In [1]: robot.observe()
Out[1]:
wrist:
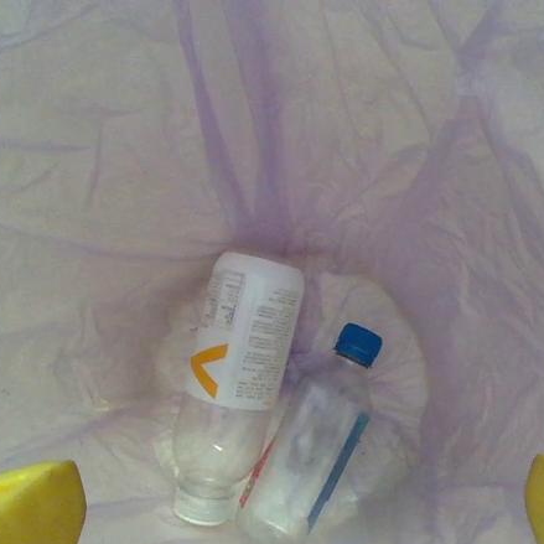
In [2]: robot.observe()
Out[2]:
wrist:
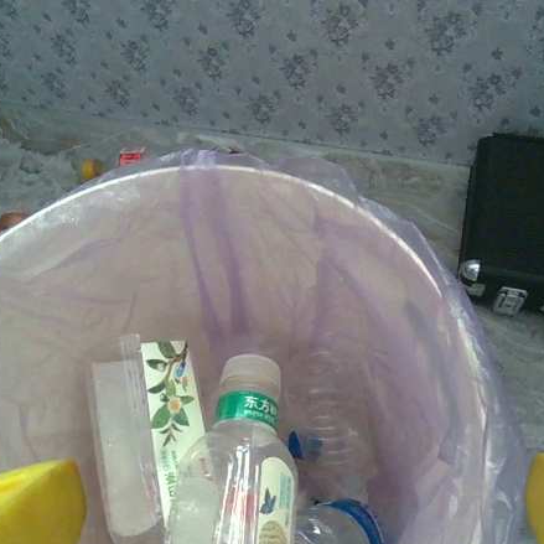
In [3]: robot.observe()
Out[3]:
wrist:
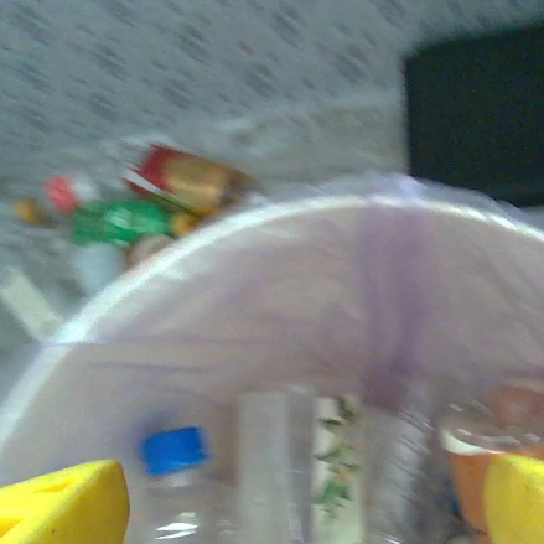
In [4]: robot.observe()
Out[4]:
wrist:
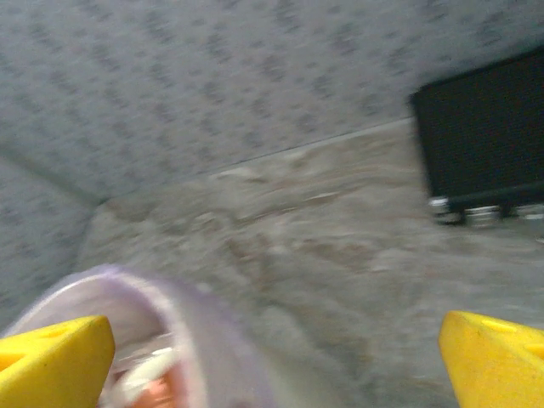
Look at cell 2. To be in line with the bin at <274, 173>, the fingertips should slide 0.5 inches left.
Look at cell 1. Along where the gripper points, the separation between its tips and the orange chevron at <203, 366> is 8.0 inches.
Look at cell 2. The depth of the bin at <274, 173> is 9.6 inches.
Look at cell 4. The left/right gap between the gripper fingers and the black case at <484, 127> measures 10.2 inches right.
